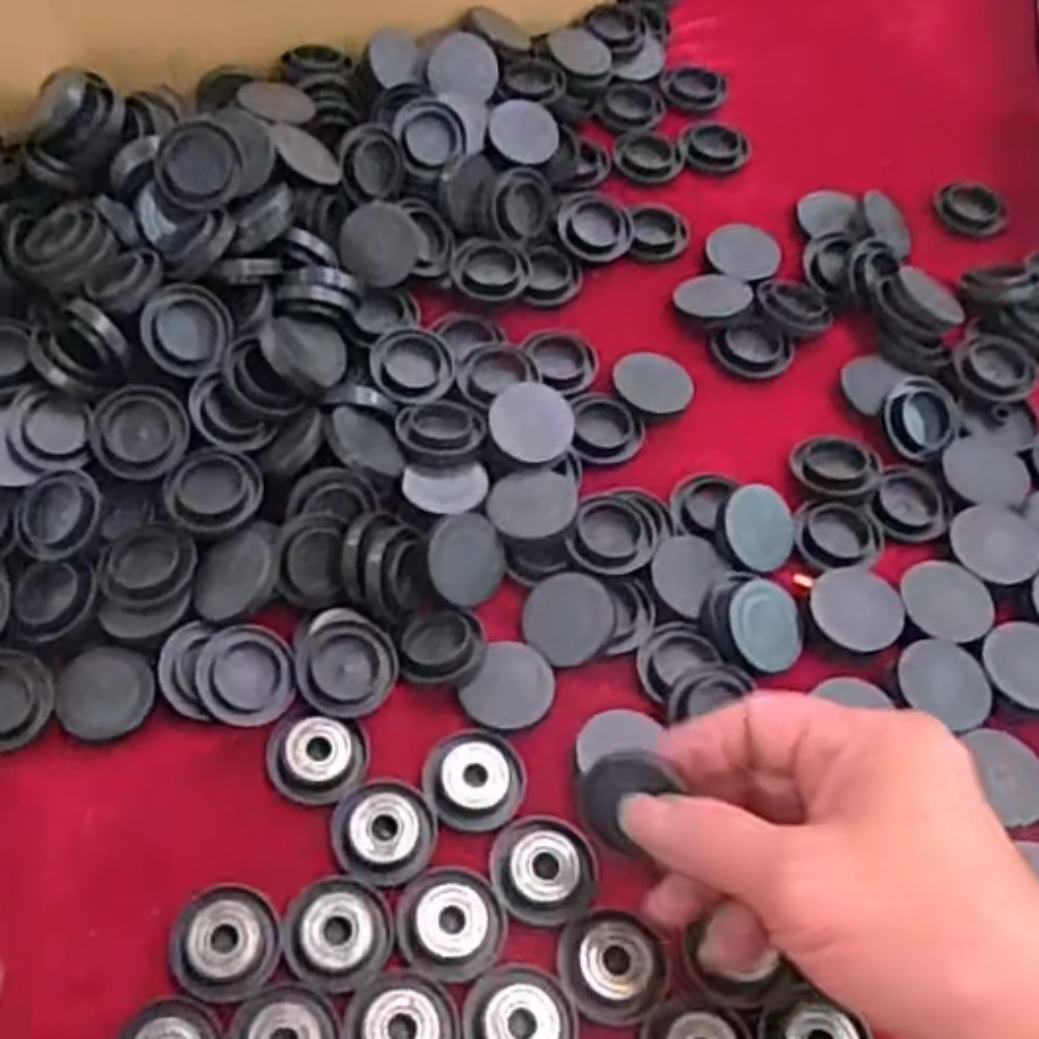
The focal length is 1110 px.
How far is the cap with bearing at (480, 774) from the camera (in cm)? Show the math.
Edges: (421, 780), (525, 780)
True size ≈ 3.4 cm
Size in the image = 525 − 421 = 104 px
Distance from the camera = focal length × true size / size in the image = 1110 × 3.4 / 104 = 36.3 cm
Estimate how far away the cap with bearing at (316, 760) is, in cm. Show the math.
Edges: (266, 760), (367, 760)
True size ≈ 3.4 cm
Size in the image = 367 − 266 = 101 px
Distance from the camera = focal length × true size / size in the image = 1110 × 3.4 / 101 = 37.4 cm
